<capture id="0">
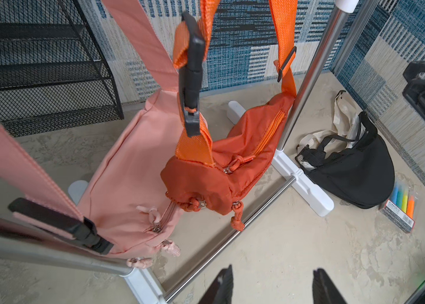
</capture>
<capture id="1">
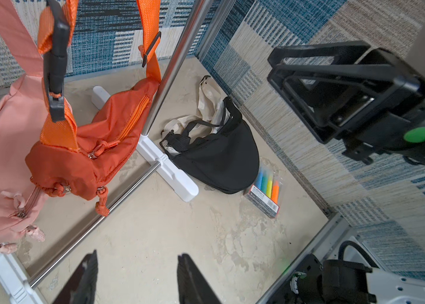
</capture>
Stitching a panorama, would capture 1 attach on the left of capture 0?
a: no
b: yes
a
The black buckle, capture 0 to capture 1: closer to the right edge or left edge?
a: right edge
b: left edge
b
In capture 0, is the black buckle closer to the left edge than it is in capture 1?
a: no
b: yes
a
